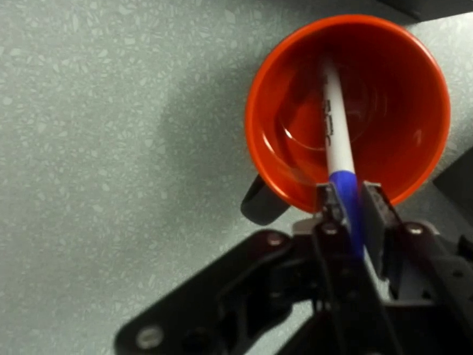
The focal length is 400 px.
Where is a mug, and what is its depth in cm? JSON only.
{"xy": [404, 112], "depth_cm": 19.9}
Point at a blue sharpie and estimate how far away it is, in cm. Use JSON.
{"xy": [338, 128], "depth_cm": 18.7}
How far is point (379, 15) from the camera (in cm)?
23.8
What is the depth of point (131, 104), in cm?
25.8
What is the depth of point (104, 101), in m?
0.26
